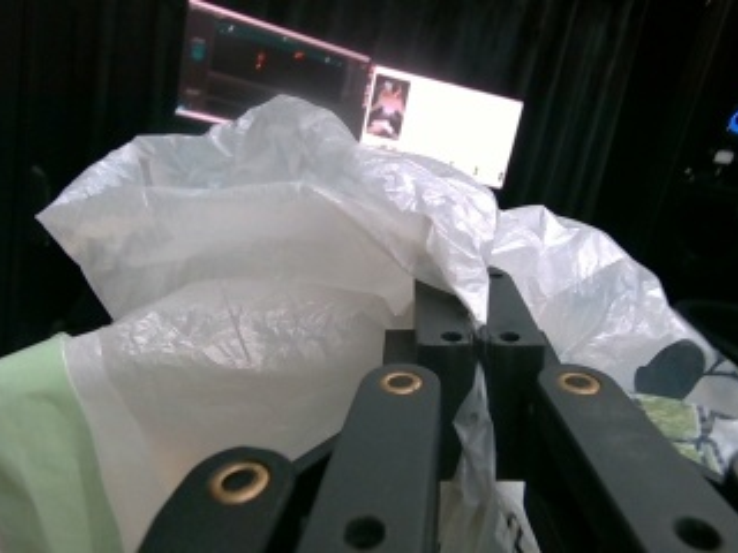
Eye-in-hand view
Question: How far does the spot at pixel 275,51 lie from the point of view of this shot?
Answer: The camera is separated from the spot at pixel 275,51 by 168cm.

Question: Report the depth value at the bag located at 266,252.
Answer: The estimated depth of the bag located at 266,252 from the camera is 14cm.

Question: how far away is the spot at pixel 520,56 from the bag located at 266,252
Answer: The bag located at 266,252 and the spot at pixel 520,56 are 238cm apart.

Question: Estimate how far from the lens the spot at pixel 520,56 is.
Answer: The distance between the lens and the spot at pixel 520,56 is 220cm.

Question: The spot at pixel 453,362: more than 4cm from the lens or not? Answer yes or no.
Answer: yes

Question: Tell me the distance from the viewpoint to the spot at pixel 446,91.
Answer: The spot at pixel 446,91 sits 183cm from the camera.

